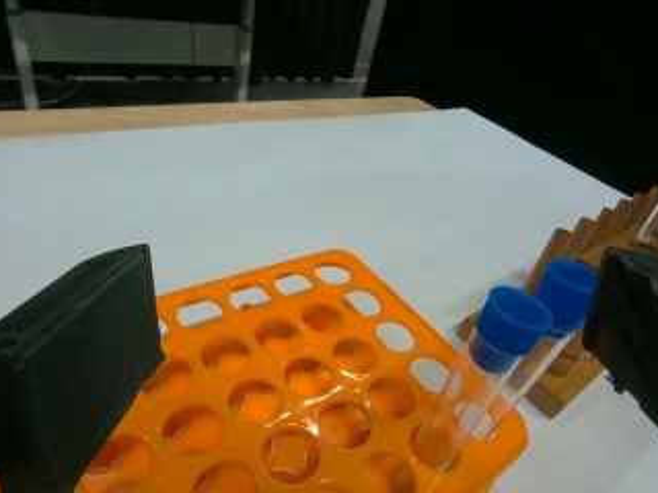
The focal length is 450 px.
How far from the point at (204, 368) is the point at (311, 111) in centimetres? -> It comes to 46.0 centimetres.
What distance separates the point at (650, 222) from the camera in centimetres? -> Somewhere near 22.3 centimetres.
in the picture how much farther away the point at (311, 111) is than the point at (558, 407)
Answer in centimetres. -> Roughly 33.6 centimetres farther from the camera.
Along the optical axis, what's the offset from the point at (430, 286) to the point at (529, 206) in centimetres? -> The gap is 13.5 centimetres.
